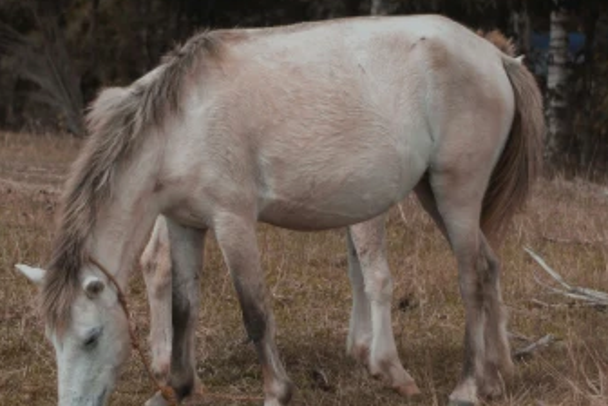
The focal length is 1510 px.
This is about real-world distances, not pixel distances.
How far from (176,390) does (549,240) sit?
16.2 ft

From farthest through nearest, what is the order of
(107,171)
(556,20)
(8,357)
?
(556,20)
(8,357)
(107,171)

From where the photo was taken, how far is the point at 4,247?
1071 cm

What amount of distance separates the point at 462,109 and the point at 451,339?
187 cm

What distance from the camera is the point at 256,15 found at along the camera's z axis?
2097 centimetres

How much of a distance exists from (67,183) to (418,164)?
1808 millimetres

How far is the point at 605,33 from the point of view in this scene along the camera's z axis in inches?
1055

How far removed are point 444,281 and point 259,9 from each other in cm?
1127

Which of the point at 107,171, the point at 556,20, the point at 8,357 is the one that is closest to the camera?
the point at 107,171

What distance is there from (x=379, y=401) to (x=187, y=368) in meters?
1.01

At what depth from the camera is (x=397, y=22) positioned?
7.97 metres

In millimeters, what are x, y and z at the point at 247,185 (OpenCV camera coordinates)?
(-278, -84, 7372)

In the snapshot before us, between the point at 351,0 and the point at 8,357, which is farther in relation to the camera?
the point at 351,0

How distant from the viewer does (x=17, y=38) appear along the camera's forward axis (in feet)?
68.0

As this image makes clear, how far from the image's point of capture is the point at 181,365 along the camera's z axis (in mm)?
7786

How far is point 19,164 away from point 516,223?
5.33 meters

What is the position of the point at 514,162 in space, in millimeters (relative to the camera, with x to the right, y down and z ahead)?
(1149, -222, 8257)

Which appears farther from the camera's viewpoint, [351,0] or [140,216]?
[351,0]

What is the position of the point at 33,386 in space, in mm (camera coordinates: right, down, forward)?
(-1434, 973, 8063)

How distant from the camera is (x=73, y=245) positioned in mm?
7074

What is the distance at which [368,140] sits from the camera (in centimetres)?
758

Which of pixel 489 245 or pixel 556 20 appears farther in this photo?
pixel 556 20

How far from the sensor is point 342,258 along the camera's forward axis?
11.2 m
